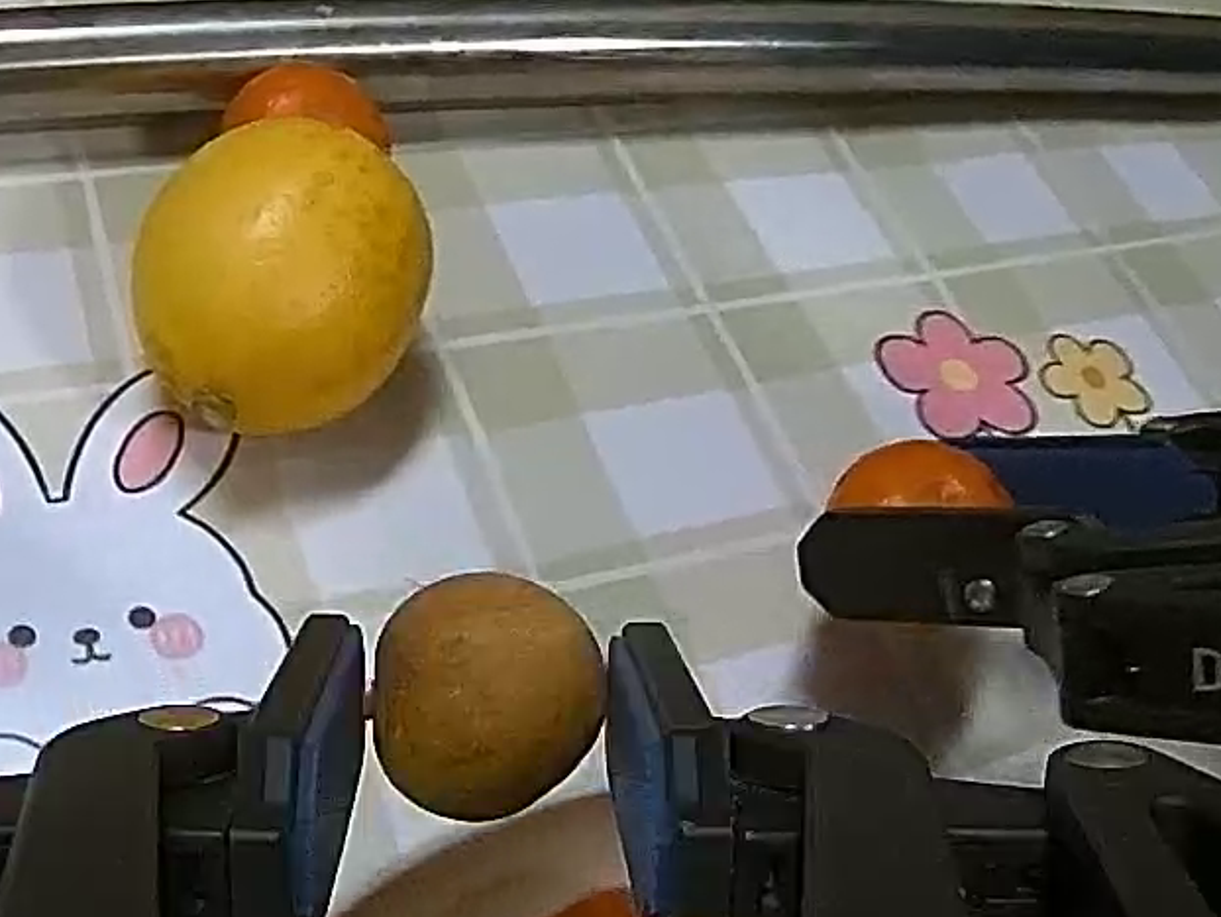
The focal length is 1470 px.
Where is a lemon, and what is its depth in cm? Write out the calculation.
Location: (279, 260)
Edge pixels: (168, 387), (393, 162)
Span in the image = √((393 − 168)² + (387 − 162)²) = 318 px
Real span ≈ 5.9 cm
Distance from the camera = focal length × real span ÷ span in the image = 1470 × 5.9 ÷ 318 = 27.3 cm
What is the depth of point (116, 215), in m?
0.319
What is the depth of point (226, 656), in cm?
25.1
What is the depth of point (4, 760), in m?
0.228
